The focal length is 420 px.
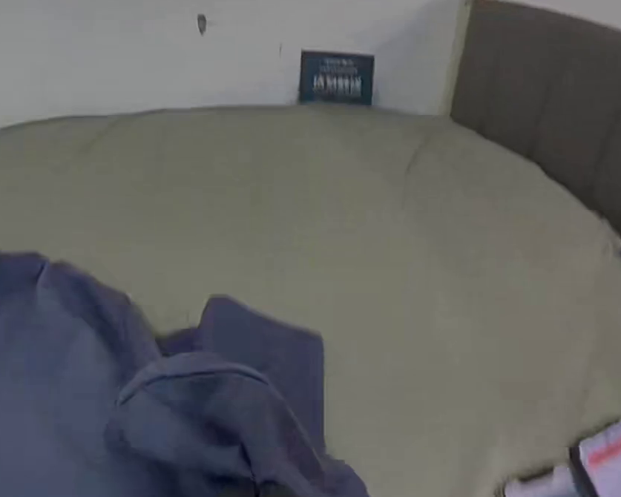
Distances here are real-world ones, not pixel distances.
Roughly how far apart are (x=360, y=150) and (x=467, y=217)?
233 mm

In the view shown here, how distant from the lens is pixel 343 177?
0.575 metres

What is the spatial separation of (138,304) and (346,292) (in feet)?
0.594

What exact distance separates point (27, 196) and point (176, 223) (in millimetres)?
235

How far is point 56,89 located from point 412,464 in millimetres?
980

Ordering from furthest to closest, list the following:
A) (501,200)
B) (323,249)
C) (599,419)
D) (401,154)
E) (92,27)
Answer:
(92,27) → (401,154) → (501,200) → (323,249) → (599,419)

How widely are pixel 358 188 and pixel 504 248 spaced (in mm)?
199

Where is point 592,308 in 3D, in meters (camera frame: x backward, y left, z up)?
(-0.378, -0.295, -0.051)

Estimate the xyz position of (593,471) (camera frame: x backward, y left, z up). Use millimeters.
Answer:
(-238, -215, -153)

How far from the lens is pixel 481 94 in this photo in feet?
2.701

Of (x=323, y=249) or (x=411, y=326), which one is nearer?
(x=411, y=326)

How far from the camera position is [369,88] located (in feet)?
3.237

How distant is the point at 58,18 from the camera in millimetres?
719

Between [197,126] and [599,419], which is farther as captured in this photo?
[197,126]

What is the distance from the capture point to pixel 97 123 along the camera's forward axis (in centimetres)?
75.1

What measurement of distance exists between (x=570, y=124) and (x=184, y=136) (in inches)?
25.01

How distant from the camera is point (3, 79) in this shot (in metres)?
0.741

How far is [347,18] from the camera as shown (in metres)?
0.887

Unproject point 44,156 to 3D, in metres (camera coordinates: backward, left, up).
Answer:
(-0.603, 0.435, 0.168)

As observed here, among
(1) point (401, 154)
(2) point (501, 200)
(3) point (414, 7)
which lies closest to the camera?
(2) point (501, 200)

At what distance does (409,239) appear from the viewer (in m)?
0.455

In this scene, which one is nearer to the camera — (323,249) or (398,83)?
(323,249)

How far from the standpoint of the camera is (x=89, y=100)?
2.741ft
